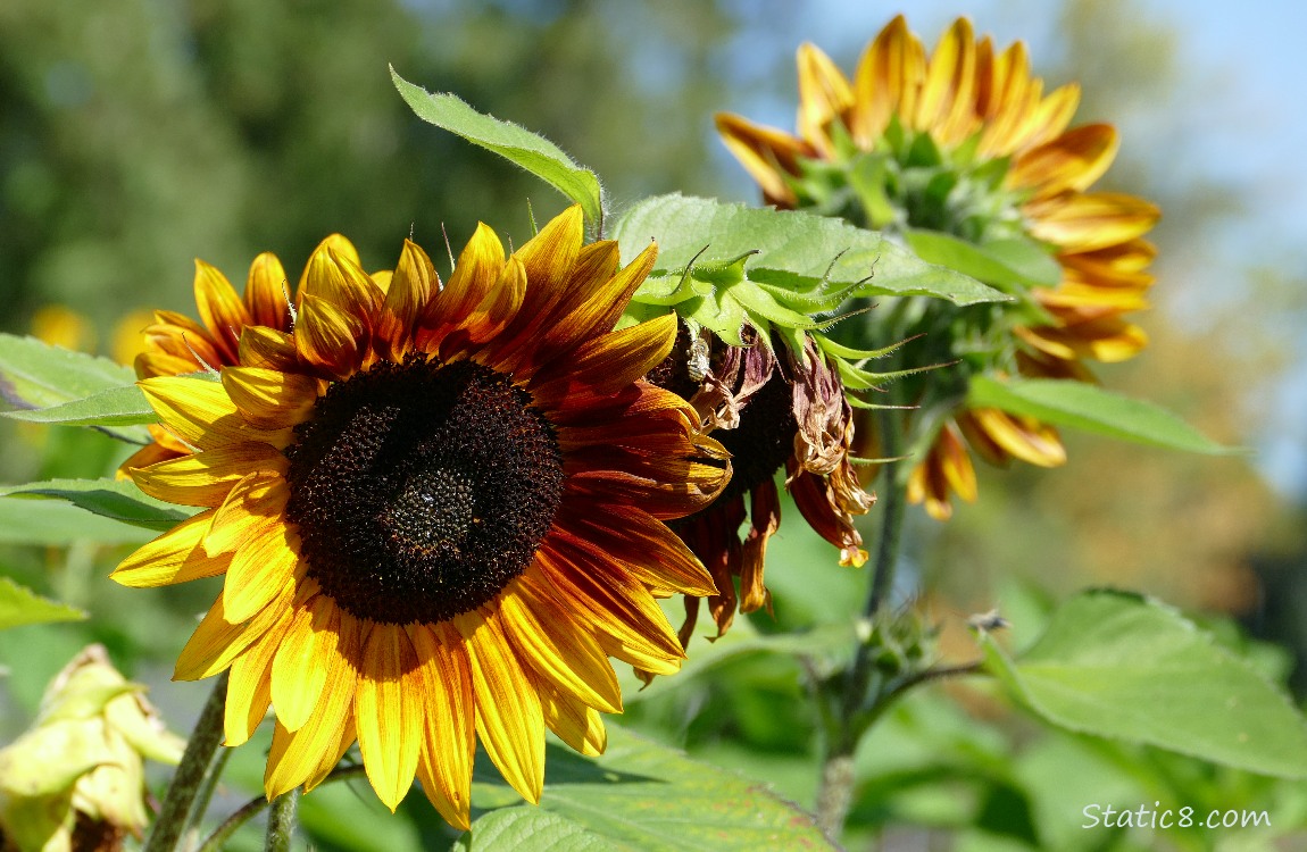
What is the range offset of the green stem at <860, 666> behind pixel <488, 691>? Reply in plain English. Estimated 226 millimetres.
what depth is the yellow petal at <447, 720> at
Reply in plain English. Close to 421 millimetres.
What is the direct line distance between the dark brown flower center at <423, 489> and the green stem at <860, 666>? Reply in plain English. Just about 263 millimetres.
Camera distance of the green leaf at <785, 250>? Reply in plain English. I'd estimate 428 millimetres.
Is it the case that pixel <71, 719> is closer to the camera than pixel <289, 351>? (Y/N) N
